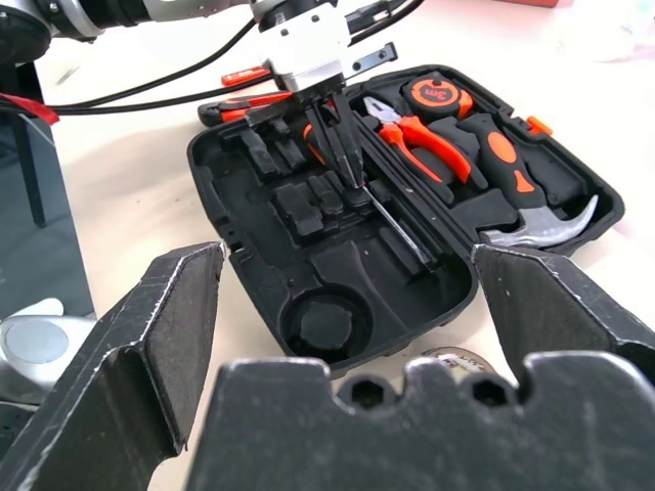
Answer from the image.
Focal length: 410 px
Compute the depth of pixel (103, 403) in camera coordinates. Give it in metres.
0.056 meters.

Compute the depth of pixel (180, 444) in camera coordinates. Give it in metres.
0.069 meters.

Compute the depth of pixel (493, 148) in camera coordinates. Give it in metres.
0.342 meters.

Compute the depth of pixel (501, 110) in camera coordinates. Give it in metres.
0.376 meters.

